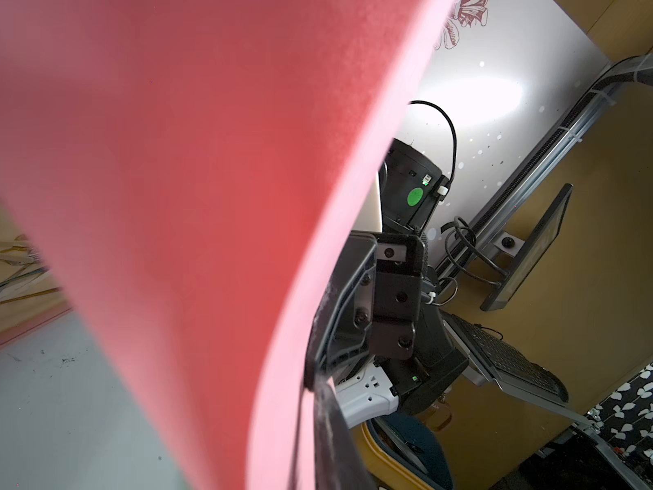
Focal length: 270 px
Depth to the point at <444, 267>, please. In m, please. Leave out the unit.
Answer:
0.670
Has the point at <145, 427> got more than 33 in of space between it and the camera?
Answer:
no
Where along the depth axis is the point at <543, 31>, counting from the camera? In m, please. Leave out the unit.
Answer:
0.546
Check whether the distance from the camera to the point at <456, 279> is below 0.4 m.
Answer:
no
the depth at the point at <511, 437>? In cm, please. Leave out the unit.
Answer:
93.7
